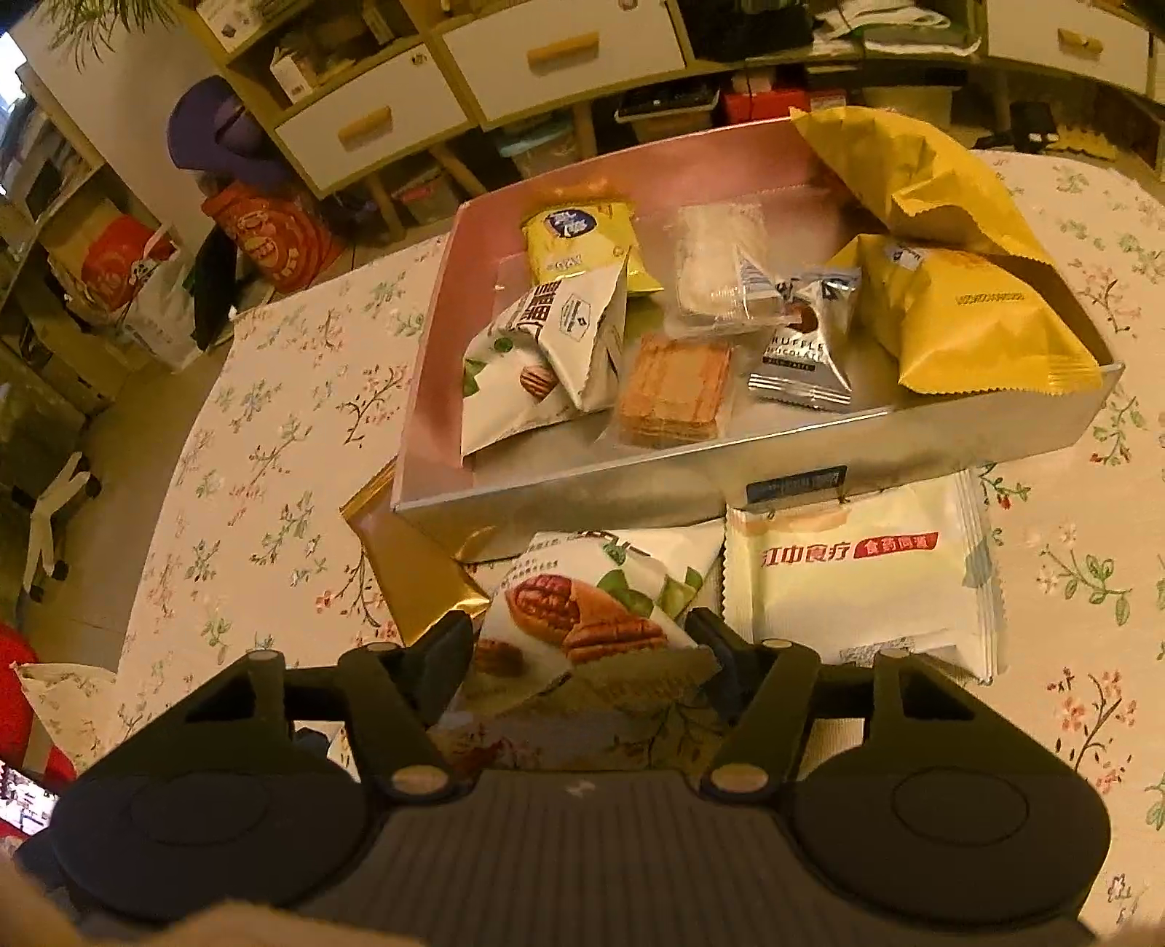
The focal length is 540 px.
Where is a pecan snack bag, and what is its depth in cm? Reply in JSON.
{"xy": [580, 623], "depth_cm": 12.5}
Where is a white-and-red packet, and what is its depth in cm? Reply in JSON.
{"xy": [895, 567], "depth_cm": 13.7}
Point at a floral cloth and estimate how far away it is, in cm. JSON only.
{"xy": [256, 560], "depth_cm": 26.3}
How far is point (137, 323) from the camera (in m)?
1.09
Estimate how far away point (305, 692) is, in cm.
8.0
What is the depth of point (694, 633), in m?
0.12
